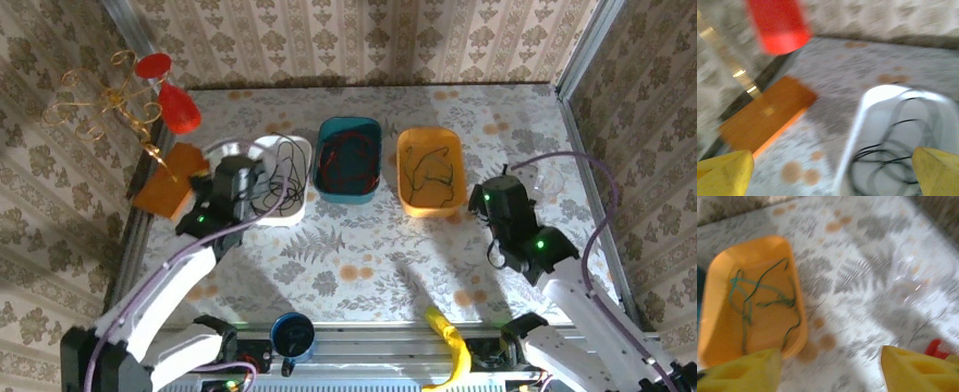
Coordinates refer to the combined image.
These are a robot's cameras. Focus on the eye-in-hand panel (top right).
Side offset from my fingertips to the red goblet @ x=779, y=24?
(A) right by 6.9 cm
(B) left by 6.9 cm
(B) left by 6.9 cm
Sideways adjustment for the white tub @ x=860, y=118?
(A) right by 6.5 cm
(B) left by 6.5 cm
(A) right by 6.5 cm
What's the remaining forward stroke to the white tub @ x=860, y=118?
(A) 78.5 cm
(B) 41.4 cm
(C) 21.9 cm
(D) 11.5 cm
(C) 21.9 cm
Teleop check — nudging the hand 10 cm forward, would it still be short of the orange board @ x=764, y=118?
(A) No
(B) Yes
(B) Yes
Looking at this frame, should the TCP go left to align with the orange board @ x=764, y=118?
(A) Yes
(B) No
(A) Yes
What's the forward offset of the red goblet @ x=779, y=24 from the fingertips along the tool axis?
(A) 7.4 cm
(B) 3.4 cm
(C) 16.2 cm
(C) 16.2 cm
